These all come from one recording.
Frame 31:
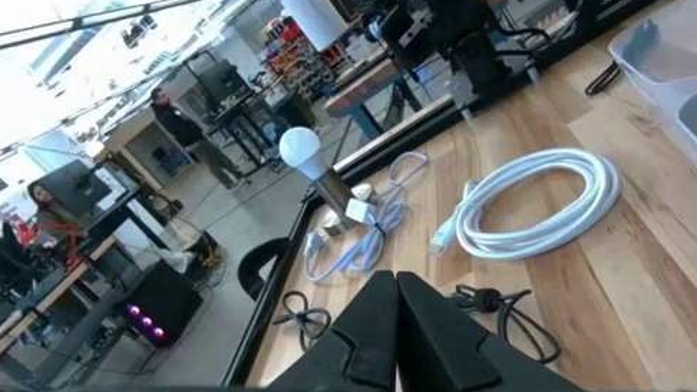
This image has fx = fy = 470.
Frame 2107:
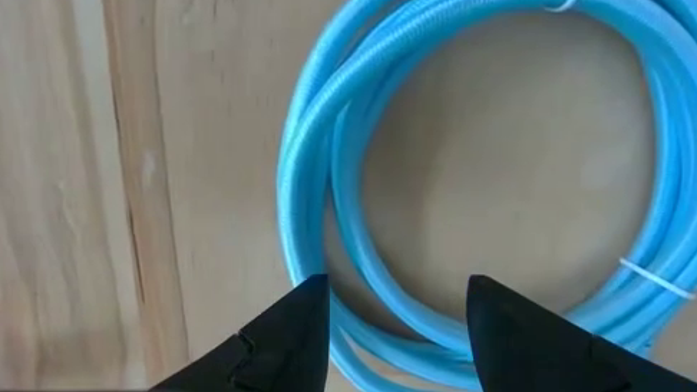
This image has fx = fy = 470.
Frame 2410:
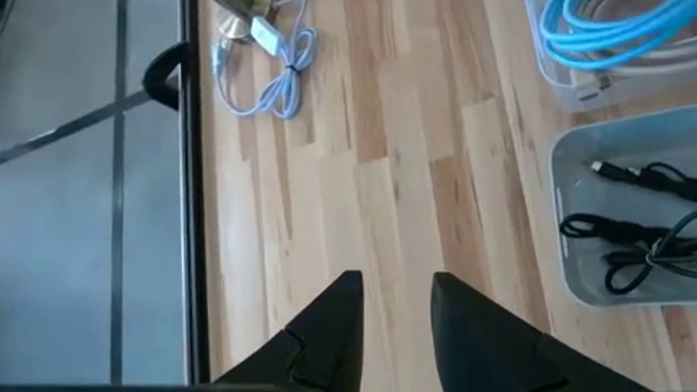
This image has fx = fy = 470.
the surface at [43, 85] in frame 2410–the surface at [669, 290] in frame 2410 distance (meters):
3.16
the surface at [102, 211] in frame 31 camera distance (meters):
4.24
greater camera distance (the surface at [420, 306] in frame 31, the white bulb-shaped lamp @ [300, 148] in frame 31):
white bulb-shaped lamp @ [300, 148] in frame 31
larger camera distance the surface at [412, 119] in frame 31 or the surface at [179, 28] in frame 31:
surface at [179, 28] in frame 31
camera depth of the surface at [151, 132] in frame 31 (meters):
5.40
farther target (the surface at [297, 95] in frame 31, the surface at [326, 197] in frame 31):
surface at [297, 95] in frame 31
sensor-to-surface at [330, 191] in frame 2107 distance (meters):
0.14
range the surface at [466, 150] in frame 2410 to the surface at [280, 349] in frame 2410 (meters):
0.44
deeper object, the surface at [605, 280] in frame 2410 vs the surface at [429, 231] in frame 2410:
surface at [429, 231] in frame 2410
